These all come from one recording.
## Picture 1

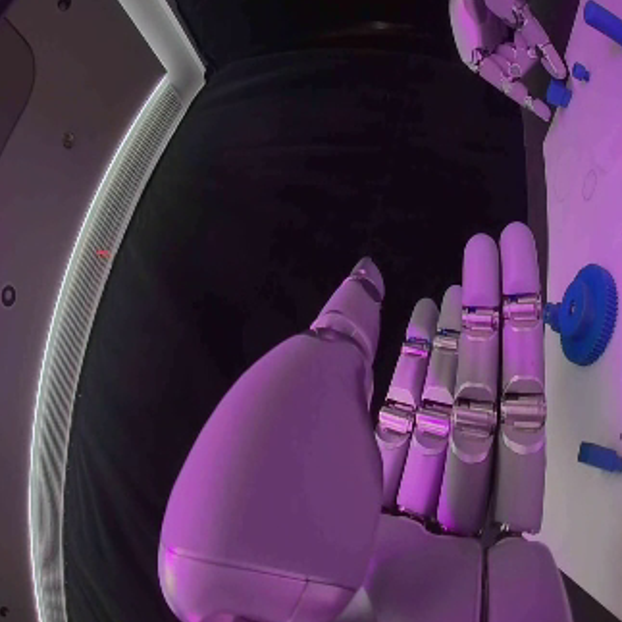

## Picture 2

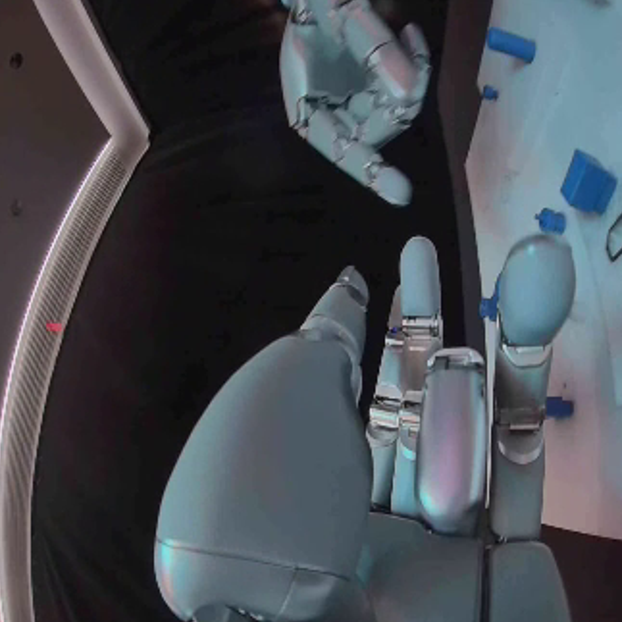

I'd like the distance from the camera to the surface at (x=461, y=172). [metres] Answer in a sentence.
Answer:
The surface at (x=461, y=172) is at a depth of 0.366 metres.
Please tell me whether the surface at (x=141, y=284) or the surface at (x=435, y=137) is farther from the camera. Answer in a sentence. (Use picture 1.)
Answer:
Of the surface at (x=141, y=284) and the surface at (x=435, y=137), the more distant from the viewpoint is the surface at (x=141, y=284).
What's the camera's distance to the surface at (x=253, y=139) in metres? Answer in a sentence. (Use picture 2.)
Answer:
Relative to the camera, the surface at (x=253, y=139) sits at a depth of 0.908 metres.
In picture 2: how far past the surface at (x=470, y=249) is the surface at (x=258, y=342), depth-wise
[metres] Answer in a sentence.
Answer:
With the surface at (x=470, y=249) set to zero depth, the surface at (x=258, y=342) sits at 0.311 metres.
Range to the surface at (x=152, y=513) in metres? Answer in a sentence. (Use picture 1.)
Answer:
The surface at (x=152, y=513) lies at roughly 0.635 metres from the camera.
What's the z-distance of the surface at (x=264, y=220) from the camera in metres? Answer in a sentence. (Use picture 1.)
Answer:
From the lens, the surface at (x=264, y=220) is about 0.723 metres away.
